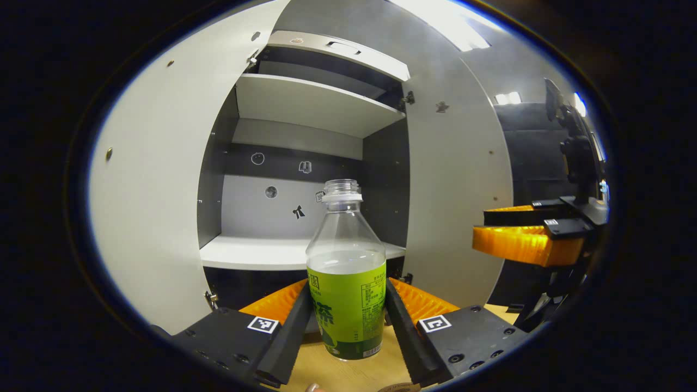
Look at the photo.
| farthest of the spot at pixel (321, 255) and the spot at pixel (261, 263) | the spot at pixel (261, 263) |
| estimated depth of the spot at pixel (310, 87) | 0.356 metres |
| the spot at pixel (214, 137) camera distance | 0.268 metres |
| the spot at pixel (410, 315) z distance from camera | 0.076 metres |
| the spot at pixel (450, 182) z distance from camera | 0.335 metres |
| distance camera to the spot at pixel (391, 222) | 0.515 metres |
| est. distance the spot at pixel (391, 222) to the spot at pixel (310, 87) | 0.496 metres |
